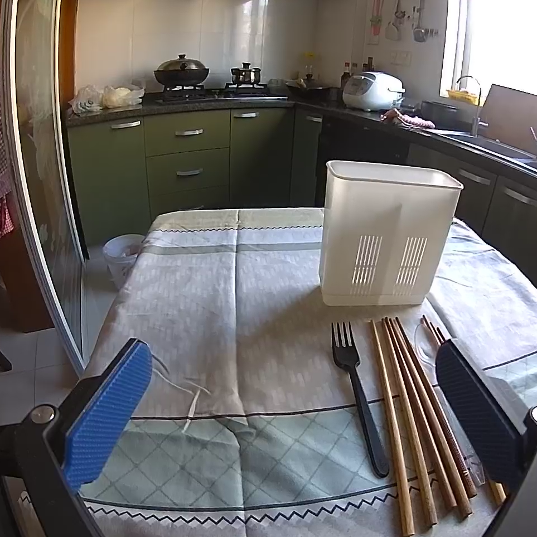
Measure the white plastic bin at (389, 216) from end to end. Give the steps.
Actual size ≈ 16.4 cm
Edges: (385, 304), (395, 165)
Size in the image = sqrt((395 - 385)^2 + (304 - 165)^2) = 139 px
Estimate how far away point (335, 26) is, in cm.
206.3
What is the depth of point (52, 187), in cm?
108.8
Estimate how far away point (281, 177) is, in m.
2.06
